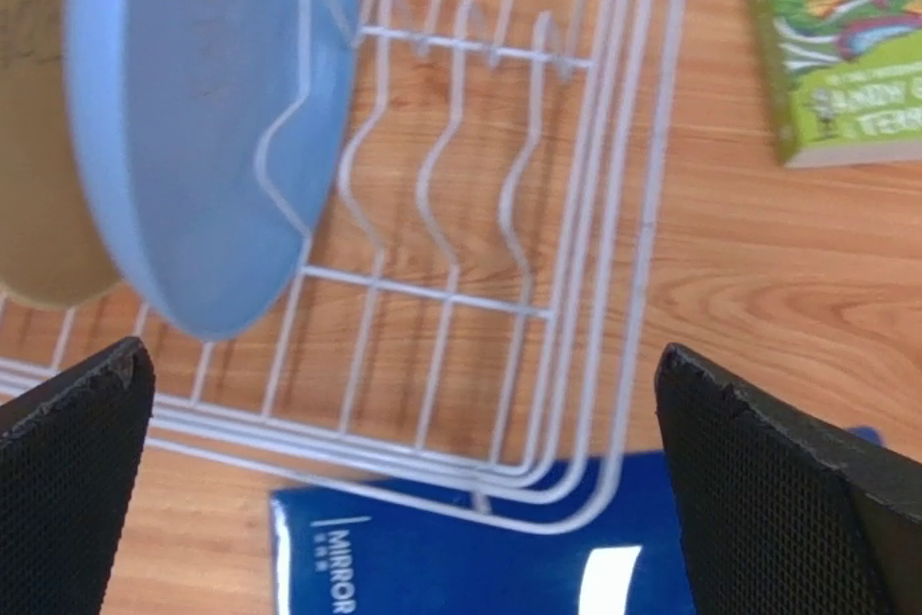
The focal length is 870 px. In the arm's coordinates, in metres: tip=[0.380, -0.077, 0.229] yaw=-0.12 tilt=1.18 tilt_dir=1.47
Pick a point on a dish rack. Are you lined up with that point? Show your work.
Dish rack: at (426, 388)
Where the gripper would land, going straight down: (426, 457)
Offset right in the picture ≈ 0.000 m
Offset up in the picture ≈ 0.028 m
Picture right, in the arm's axes = (cos(yaw), sin(yaw)) = (cos(-0.12), sin(-0.12)) = (0.993, -0.120)
Picture up, in the arm's axes = (-sin(yaw), cos(yaw)) = (0.120, 0.993)
Move = offset right × picture right + offset up × picture up = 0.000 × (0.993, -0.120) + 0.028 × (0.120, 0.993) = (0.003, 0.028) m
Target = tip + move = (0.380, -0.077) + (0.003, 0.028) = (0.383, -0.049) m
Length of the move = √(0.003² + 0.028²) = 0.028 m
Lined up (within 0.02 m)? 0.028 ≥ 0.02, so no
